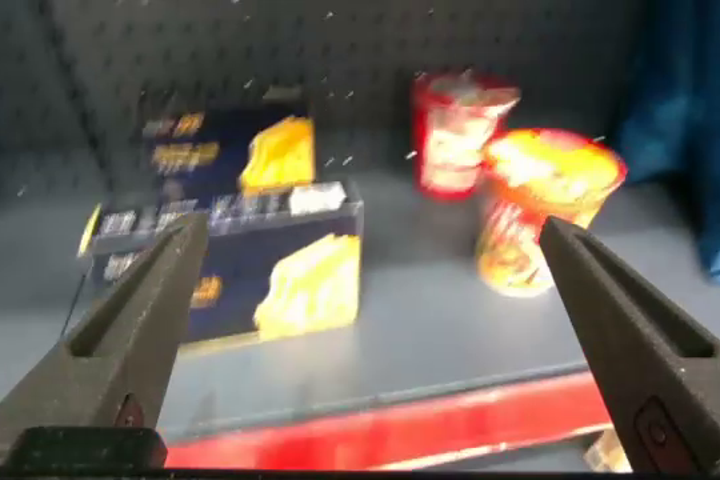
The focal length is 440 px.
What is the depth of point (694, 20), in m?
0.394
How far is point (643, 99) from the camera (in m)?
0.453
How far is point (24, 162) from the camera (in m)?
0.415
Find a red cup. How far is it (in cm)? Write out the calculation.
Position in the image: (456, 127)
Endpoints: (420, 186), (474, 78)
Size in the image = √((474 - 420)² + (186 - 78)²) = 121 px
True size ≈ 11.8 cm
Depth = focal length × true size / size in the image = 440 × 11.8 / 121 = 42.9 cm
